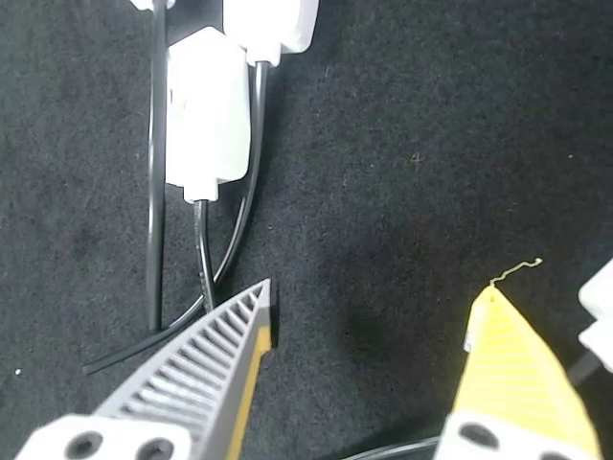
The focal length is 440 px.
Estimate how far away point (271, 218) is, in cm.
15.2
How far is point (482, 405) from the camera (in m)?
0.092
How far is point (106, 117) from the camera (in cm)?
18.1
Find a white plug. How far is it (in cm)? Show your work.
Position in the image: (269, 28)
Opposite edges: (225, 33), (312, 33)
Span in the image = 312 - 225 = 87 px
Actual span: about 3.0 cm
Depth = focal length * actual span / span in the image = 440 * 3.0 / 87 = 15.2 cm
